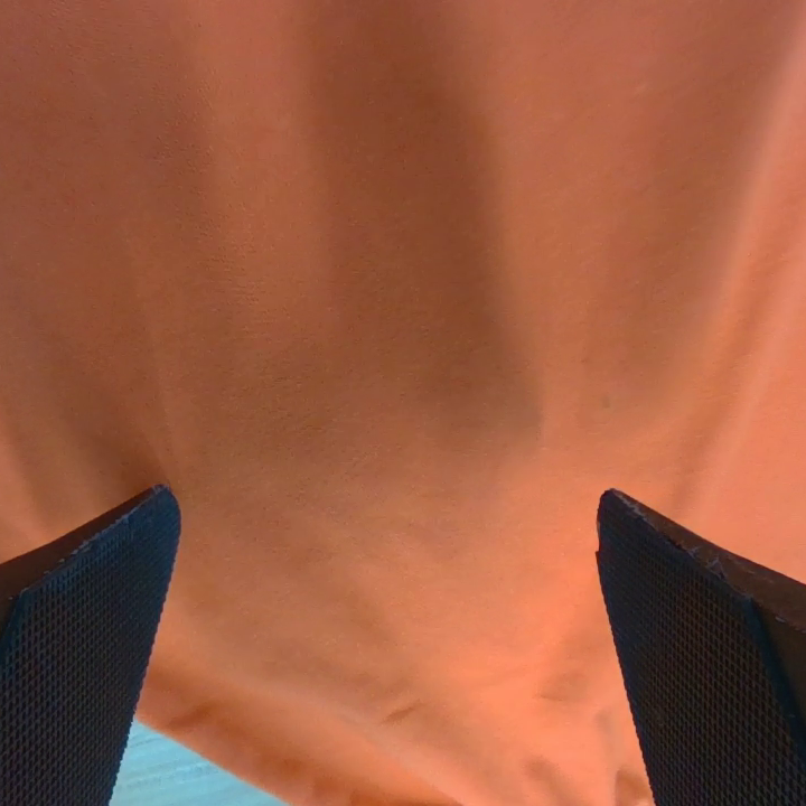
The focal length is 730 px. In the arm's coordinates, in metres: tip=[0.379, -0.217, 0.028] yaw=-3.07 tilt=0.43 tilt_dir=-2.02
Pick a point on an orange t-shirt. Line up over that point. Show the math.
Orange t-shirt: at (396, 270)
Going straight down, the gripper lands at: (370, 461)
Gap right in the image ≈ 0.004 m
Gap up in the image ≈ 0.045 m
Image right, in the arm's axes = (cos(yaw), sin(yaw)) = (cos(-3.07), sin(-3.07)) = (-0.997, -0.072)
Image up, in the arm's axes = (-sin(yaw), cos(yaw)) = (0.072, -0.997)
Move = gap right · image right + gap up · image up = 0.004 · (-0.997, -0.072) + 0.045 · (0.072, -0.997) = (-0.001, -0.045) m
New position = tip + move = (0.379, -0.217) + (-0.001, -0.045) = (0.378, -0.262) m
Distance to move = √((-0.001)² + (-0.045)²) = 0.045 m
Lined up before moving (within 0.02 m)? 0.045 ≥ 0.02, so no
